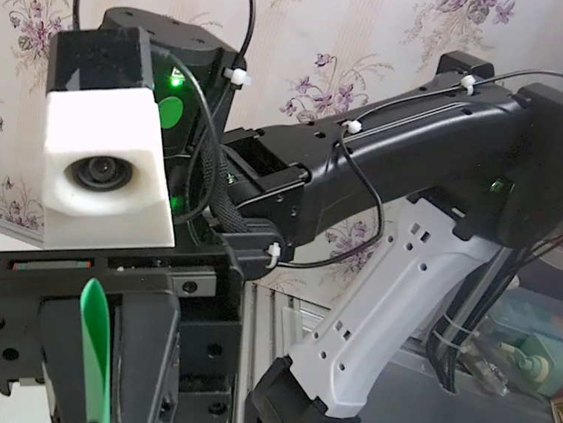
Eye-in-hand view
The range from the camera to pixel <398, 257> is 49.0 centimeters.
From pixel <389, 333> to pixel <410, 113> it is 19.9 centimeters.
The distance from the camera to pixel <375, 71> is 73.9 centimeters.
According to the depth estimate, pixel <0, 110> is 73.9 centimeters from the camera.
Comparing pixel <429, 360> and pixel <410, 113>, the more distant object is pixel <429, 360>.
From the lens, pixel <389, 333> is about 50.7 centimeters away.
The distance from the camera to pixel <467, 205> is 45.3 centimeters.
